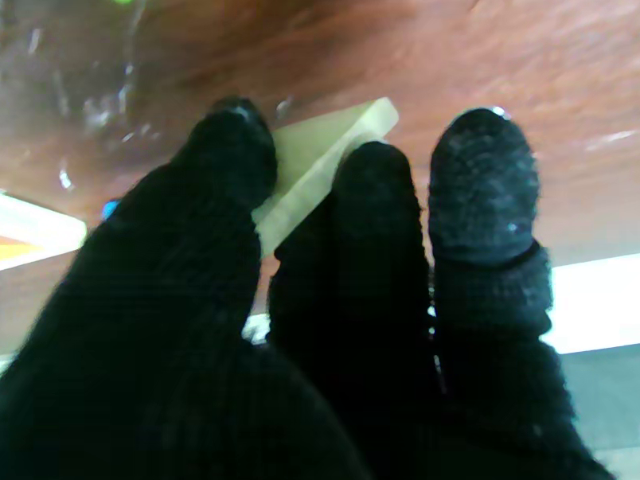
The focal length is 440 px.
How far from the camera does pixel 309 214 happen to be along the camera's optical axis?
0.385 ft

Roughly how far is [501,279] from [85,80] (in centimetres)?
10.9

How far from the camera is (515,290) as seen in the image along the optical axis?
0.101 meters

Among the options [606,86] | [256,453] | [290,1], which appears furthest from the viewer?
[606,86]

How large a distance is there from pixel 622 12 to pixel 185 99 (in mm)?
109

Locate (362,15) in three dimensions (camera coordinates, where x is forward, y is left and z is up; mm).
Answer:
(96, -9, 50)

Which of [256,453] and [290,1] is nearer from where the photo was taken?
[256,453]

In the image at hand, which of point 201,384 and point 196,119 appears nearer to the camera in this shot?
point 201,384

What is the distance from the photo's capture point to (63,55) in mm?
93

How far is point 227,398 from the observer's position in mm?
61

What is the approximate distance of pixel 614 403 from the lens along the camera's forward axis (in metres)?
0.400

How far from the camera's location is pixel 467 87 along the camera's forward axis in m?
0.123

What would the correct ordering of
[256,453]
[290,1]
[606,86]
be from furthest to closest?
[606,86] > [290,1] > [256,453]

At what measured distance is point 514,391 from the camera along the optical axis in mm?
99

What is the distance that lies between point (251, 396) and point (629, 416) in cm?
45.0

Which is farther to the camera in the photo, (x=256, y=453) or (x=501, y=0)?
(x=501, y=0)

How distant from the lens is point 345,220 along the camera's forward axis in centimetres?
10.8

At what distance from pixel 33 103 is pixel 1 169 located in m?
0.039

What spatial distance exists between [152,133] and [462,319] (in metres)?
0.099

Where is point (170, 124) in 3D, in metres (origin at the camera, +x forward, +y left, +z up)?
(0.122, 0.043, 0.033)

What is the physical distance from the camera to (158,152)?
0.133 metres

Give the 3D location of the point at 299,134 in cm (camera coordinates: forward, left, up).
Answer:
(11.8, 0.6, 2.9)

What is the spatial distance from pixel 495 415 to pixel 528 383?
0.43 inches
